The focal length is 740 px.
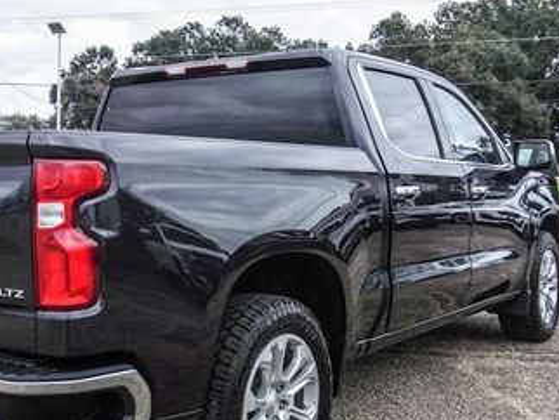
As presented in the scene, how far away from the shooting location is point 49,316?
2032 mm

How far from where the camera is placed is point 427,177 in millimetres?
3930

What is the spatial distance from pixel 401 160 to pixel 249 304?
1375 mm

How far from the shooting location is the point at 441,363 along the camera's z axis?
4982 mm

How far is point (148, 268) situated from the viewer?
7.34ft

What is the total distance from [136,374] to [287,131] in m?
1.74

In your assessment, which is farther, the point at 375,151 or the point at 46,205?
the point at 375,151

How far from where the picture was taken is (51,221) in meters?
2.04

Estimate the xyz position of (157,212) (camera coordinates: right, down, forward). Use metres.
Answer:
(-0.38, 0.01, 2.28)

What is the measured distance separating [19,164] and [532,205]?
4130 mm

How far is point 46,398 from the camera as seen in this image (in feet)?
6.64

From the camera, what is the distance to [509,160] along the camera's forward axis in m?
5.23

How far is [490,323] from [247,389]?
413 centimetres

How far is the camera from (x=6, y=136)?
2091 millimetres

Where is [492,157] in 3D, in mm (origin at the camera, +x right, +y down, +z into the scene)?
(1350, -337, 4987)

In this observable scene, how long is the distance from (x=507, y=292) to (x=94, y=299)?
11.9 ft

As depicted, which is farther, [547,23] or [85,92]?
[547,23]

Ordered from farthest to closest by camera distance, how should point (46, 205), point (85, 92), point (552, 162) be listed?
1. point (85, 92)
2. point (552, 162)
3. point (46, 205)

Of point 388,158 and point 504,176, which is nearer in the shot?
point 388,158

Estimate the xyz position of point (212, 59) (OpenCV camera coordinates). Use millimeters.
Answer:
(-350, -777, 3822)

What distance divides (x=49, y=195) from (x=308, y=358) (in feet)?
4.44

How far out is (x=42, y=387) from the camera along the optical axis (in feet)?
6.47

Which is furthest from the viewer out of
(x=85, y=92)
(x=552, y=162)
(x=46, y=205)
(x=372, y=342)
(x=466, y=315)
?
(x=85, y=92)
